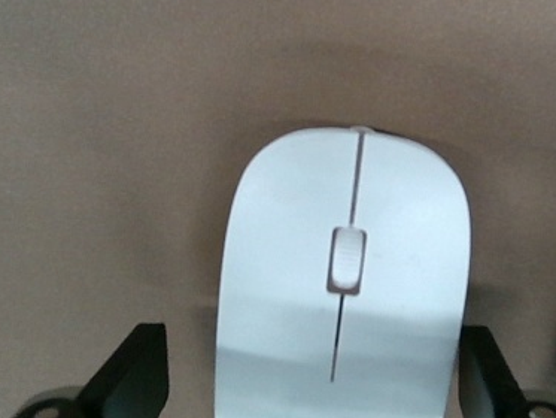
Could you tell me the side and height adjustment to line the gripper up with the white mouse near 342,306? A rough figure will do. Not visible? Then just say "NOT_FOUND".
right: 9 millimetres, up: 30 millimetres
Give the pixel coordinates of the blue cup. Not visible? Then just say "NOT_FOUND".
NOT_FOUND
